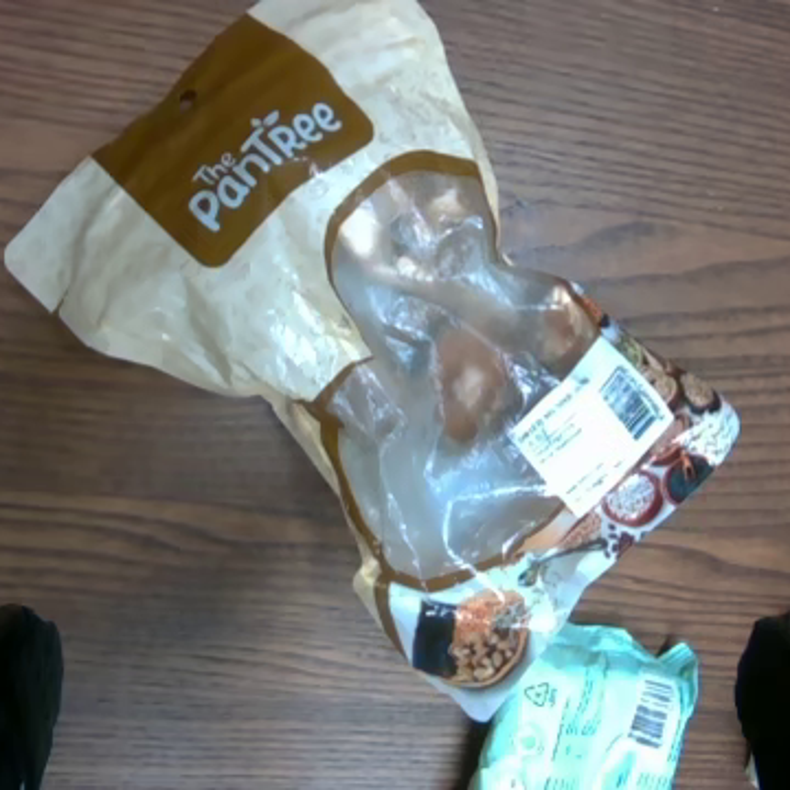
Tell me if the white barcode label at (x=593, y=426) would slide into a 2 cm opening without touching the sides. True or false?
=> false
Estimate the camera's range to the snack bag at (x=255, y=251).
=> ~19.9 cm
